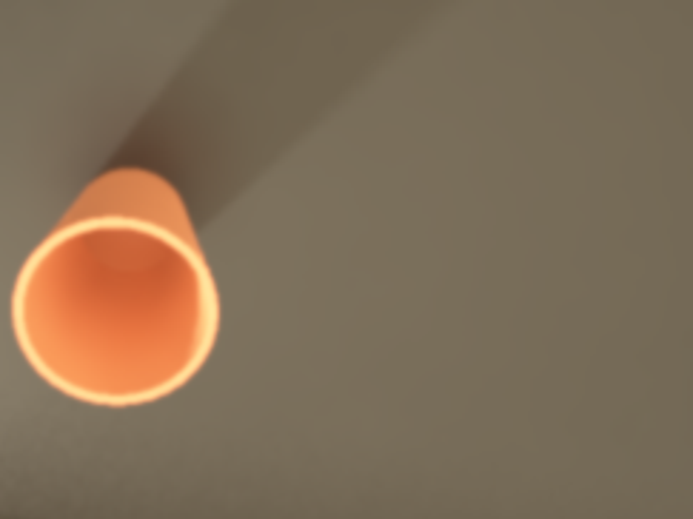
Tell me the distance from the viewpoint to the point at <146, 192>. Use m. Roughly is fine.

0.38

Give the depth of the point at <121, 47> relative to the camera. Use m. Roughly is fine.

0.40

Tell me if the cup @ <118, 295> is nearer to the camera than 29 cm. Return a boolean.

false

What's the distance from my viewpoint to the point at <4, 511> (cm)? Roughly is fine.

48

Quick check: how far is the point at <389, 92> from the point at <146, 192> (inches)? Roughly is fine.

5

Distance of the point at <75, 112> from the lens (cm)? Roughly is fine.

41

